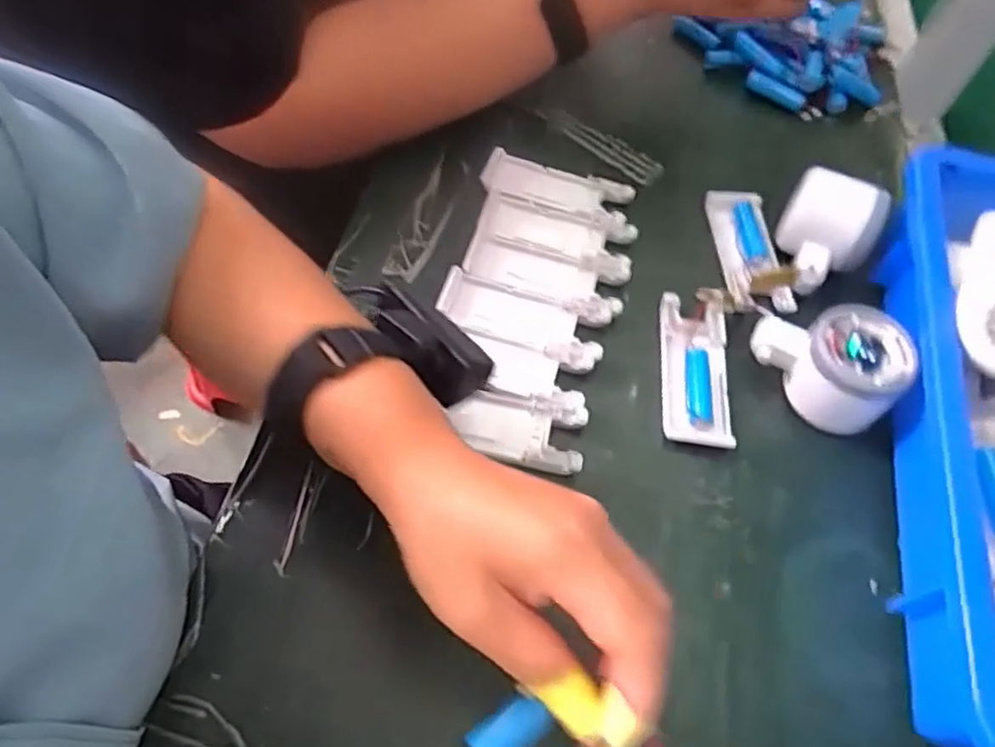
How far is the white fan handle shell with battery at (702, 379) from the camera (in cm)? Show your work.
Edge pixels: (676, 293), (681, 443)
Physical size ≈ 9.3 cm
Apparent size = √((681 − 676)² + (443 − 293)²) = 150 px
Focal length ≈ 680 px
Distance from the camera = focal length × physical size ÷ apparent size = 680 × 9.3 ÷ 150 = 42.2 cm
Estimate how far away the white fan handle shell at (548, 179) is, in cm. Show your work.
Edge pixels: (486, 161), (628, 202)
Physical size ≈ 10.8 cm
Apparent size = √((628 − 486)² + (202 − 161)²) = 148 px
Distance from the camera = focal length × physical size ÷ apparent size = 680 × 10.8 ÷ 148 = 49.6 cm
